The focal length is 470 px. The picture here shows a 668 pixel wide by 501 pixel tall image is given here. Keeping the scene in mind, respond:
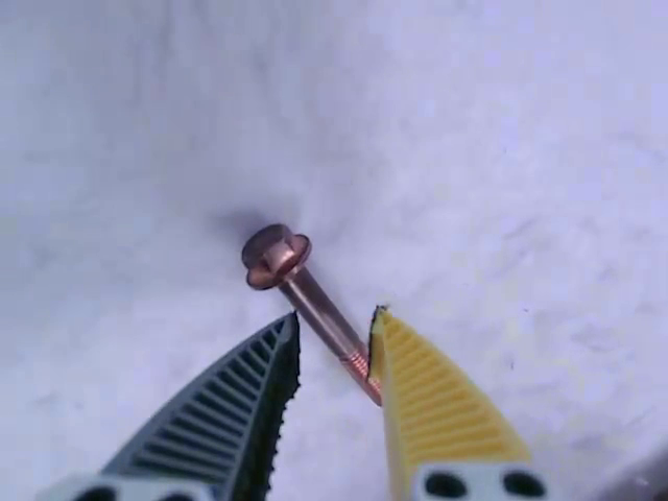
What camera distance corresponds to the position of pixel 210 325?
0.515 feet

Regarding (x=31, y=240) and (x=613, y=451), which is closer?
(x=31, y=240)

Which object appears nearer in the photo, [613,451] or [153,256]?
[153,256]

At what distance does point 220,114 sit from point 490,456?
11.4 centimetres

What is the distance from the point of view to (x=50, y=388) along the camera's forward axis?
0.151 meters

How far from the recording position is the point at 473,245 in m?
0.170

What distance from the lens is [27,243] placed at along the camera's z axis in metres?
0.139

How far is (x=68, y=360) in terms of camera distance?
0.150 meters

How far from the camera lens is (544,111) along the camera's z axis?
0.534 feet

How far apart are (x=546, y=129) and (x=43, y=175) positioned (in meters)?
0.161

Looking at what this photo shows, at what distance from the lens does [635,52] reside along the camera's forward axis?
6.47 inches

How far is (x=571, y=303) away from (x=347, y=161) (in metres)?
0.107

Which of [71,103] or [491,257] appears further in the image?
[491,257]

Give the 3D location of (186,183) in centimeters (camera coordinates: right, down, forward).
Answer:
(-4.6, -2.1, 14.4)

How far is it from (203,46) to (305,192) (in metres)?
0.051

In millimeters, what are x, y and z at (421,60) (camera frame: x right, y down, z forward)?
(27, -61, 150)

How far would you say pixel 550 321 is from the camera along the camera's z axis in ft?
0.612

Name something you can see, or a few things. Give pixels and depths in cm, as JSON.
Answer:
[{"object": "copper bolt", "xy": [301, 291], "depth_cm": 14.2}, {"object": "table", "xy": [501, 157], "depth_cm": 16.4}]
